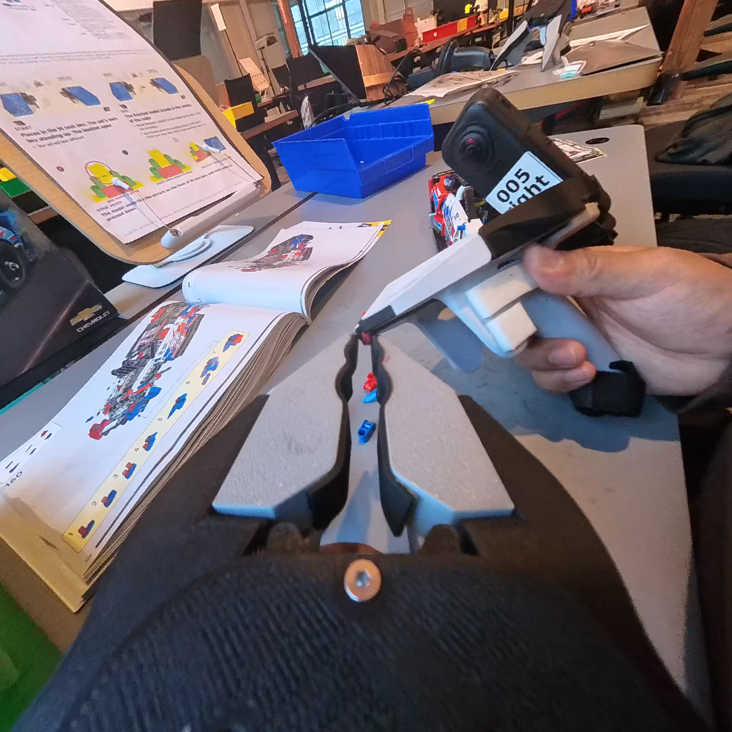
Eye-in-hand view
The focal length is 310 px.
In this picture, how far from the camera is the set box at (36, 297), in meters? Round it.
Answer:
0.39 m
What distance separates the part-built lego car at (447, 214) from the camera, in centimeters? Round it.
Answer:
37 cm
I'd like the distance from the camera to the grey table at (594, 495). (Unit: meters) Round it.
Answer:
0.16 m
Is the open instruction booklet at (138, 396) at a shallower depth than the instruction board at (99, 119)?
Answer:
Yes
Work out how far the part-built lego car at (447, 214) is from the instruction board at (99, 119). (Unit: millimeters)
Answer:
482 mm
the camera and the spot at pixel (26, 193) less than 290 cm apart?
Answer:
Yes
